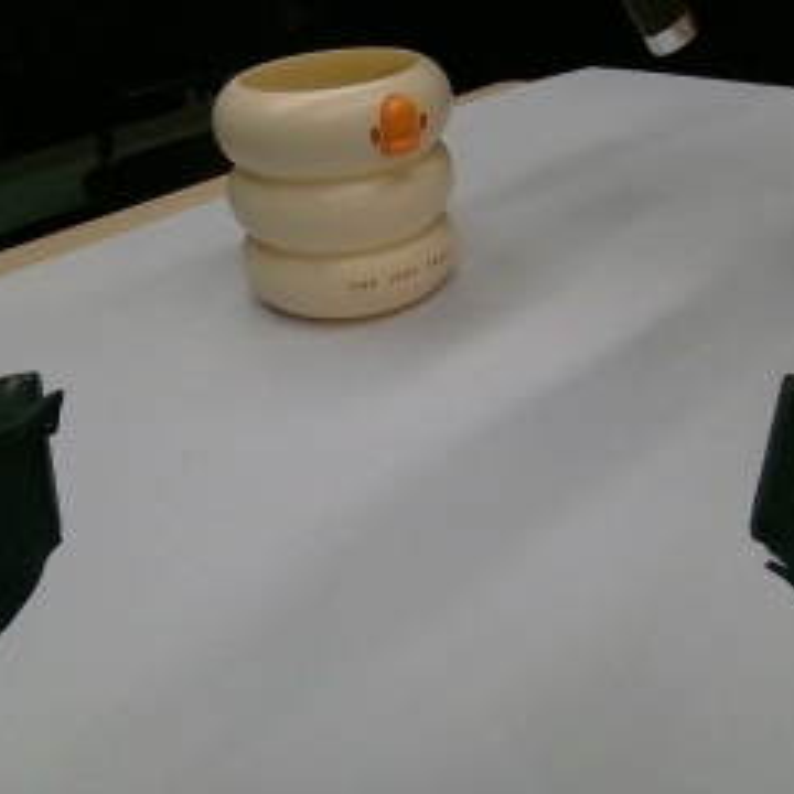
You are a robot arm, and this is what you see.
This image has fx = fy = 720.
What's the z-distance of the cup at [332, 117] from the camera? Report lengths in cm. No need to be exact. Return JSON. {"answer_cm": 27}
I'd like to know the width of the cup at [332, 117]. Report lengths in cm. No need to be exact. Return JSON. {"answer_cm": 10}
